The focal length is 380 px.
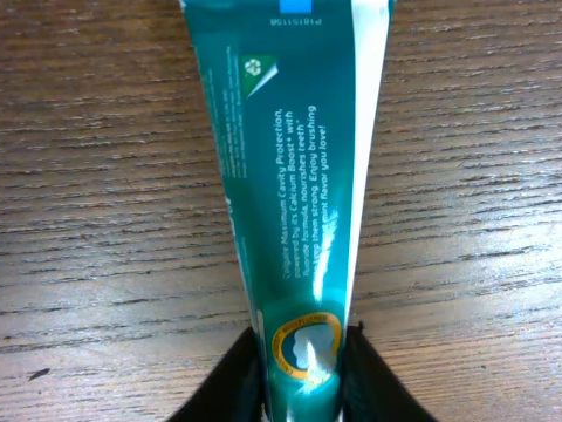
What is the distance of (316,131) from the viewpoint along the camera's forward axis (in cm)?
6.4

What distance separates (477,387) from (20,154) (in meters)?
0.133

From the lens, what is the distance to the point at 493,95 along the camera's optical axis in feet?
0.240

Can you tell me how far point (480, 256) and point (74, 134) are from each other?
0.094 metres

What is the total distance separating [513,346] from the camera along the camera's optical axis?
0.343 feet

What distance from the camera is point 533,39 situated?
6.9cm

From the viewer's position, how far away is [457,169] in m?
0.080

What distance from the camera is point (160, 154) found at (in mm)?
77

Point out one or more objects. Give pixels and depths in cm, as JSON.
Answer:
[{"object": "tube", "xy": [294, 176], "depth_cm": 6.6}]

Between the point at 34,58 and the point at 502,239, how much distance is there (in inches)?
4.11

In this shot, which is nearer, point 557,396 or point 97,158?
point 97,158

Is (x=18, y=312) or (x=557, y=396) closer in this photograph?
(x=18, y=312)

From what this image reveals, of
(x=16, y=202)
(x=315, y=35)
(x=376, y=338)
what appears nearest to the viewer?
(x=315, y=35)

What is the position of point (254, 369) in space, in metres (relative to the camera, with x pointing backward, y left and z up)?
(-0.078, 0.005, -0.032)

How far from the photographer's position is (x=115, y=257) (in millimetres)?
87

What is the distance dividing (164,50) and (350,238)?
0.157 feet

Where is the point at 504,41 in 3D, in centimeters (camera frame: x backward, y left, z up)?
(-6.9, -4.3, 3.2)

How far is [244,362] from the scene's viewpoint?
0.245ft
